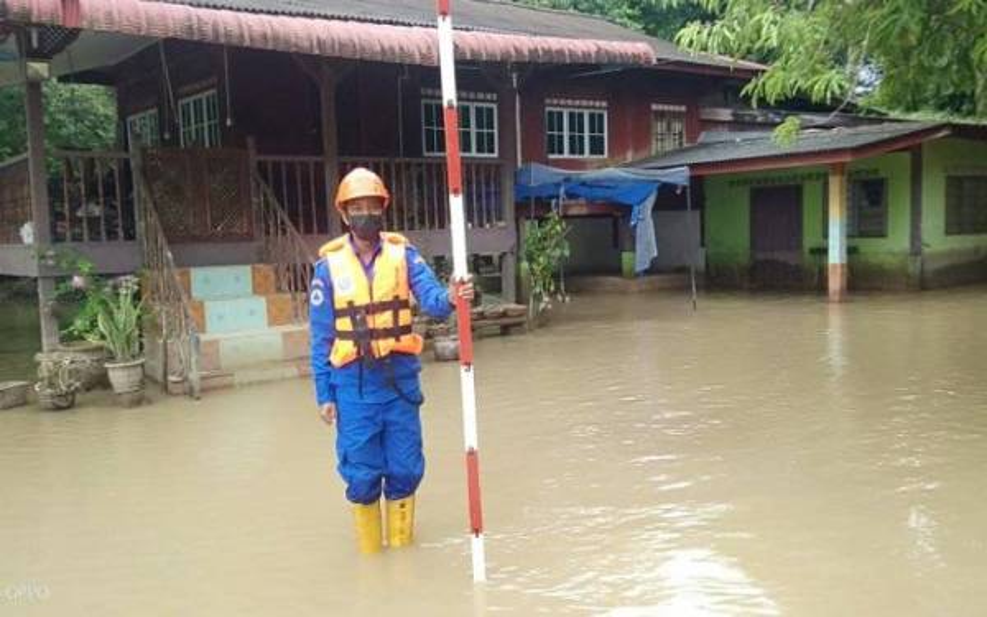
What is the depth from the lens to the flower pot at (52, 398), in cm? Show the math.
Edges: (34, 392), (76, 398)
True span across the view ≈ 38.2 cm
Apparent span = √((76 − 34)² + (398 − 392)²) = 42 px
Focal length ≈ 950 px
Depth = focal length × true span ÷ apparent span = 950 × 38.2 ÷ 42 = 864.0 cm
